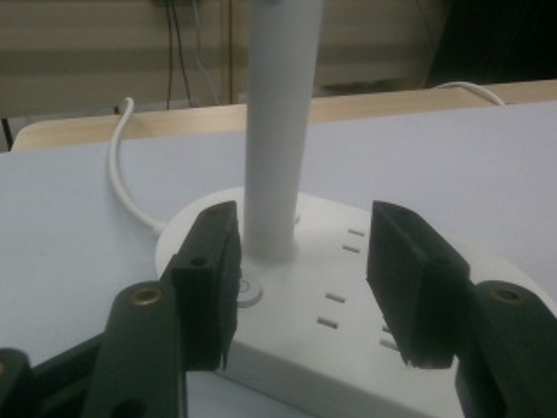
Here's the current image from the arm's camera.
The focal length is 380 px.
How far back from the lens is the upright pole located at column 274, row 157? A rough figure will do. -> Close to 14 centimeters.
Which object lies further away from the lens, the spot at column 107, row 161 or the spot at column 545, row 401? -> Probably the spot at column 107, row 161.
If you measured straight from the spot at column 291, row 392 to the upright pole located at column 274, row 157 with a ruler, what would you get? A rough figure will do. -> 9 centimeters or so.
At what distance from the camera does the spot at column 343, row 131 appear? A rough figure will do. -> Roughly 34 centimeters.
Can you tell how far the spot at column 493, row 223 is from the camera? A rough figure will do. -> It's about 25 centimeters away.
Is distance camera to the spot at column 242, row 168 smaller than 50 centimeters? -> Yep
